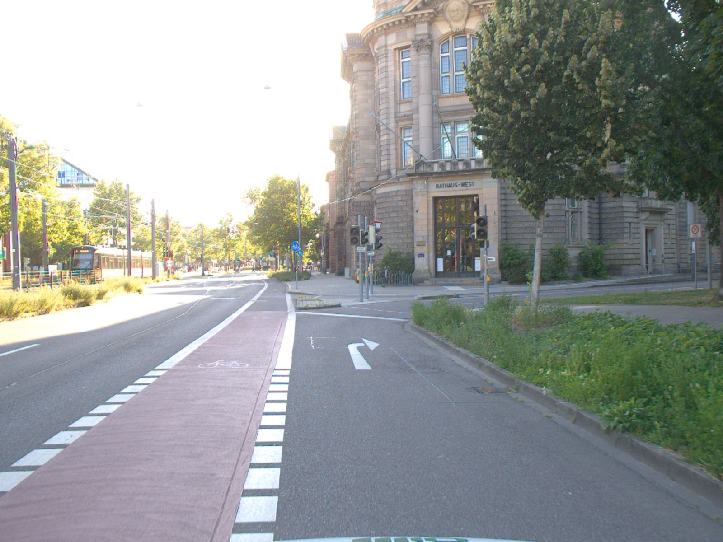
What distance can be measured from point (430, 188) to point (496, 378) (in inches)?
1474

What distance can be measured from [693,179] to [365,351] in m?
13.1

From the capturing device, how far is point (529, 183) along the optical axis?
15813mm

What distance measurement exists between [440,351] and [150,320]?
37.6ft

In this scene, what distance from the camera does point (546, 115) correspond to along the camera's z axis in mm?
15399

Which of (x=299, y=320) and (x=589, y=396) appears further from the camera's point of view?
(x=299, y=320)

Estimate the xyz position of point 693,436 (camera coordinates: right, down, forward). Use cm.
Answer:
(257, 122, 562)

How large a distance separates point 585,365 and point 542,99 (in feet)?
24.3

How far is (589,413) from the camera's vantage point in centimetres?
733

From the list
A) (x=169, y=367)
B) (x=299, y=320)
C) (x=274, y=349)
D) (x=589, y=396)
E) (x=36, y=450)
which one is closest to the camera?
(x=36, y=450)

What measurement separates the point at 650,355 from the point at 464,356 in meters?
4.74

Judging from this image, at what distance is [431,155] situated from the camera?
48.6 m

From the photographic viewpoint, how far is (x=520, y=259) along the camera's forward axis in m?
45.1

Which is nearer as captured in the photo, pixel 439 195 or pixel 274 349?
pixel 274 349

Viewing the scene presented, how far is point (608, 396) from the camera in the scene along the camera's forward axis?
24.6 feet

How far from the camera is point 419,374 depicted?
11.0m

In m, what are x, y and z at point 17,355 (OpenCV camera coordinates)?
(-6.20, 1.45, 13.26)

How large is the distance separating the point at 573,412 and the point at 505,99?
9533mm

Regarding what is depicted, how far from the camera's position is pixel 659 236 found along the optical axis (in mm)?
52817

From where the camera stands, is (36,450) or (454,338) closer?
(36,450)

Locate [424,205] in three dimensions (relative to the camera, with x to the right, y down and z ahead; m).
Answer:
(4.06, -4.05, 47.36)

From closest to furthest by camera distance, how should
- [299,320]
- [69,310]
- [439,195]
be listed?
[299,320], [69,310], [439,195]

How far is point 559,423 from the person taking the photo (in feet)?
24.5
